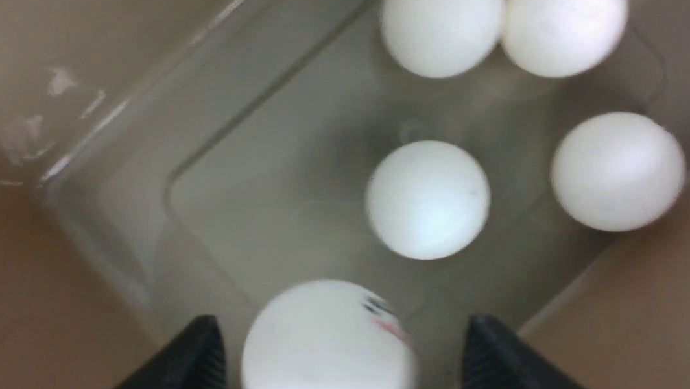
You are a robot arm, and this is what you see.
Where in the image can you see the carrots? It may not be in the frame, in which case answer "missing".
missing
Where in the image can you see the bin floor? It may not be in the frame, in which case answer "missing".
(252, 184)
